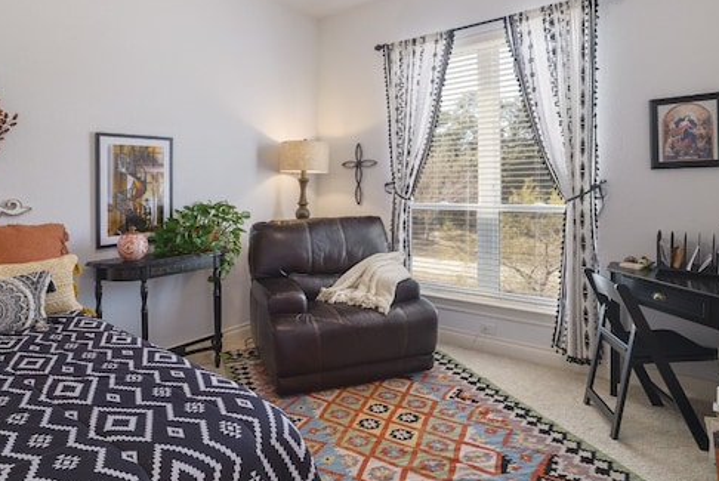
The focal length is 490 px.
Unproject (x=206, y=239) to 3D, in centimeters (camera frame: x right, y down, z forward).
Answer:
(-108, -1, 337)

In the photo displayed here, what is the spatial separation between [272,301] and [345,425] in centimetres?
91

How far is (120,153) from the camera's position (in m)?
3.19

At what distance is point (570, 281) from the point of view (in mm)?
3430

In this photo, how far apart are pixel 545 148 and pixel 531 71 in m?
0.54

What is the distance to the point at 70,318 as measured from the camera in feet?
7.44

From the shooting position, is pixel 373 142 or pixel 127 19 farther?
pixel 373 142

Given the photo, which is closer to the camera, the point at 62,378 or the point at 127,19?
the point at 62,378

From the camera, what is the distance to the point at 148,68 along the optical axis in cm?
338

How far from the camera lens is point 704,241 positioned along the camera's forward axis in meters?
3.01

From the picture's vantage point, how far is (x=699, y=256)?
3.01 m

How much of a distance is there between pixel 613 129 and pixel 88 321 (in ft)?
10.8

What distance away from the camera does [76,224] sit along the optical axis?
2.99 m

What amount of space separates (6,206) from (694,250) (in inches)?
157

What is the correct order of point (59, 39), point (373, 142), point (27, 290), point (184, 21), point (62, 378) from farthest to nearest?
1. point (373, 142)
2. point (184, 21)
3. point (59, 39)
4. point (27, 290)
5. point (62, 378)

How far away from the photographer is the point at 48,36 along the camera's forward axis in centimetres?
281

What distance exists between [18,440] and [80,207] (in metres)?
2.18

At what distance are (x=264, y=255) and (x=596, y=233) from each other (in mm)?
2270

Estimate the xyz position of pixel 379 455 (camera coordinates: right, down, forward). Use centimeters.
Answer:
(9, 102, 230)

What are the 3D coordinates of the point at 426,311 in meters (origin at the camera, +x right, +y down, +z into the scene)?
(0.44, 0.48, 3.31)

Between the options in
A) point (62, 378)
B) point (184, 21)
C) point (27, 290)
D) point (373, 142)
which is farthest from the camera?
point (373, 142)

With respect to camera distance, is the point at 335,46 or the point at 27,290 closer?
the point at 27,290

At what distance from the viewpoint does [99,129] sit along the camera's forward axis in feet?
10.1
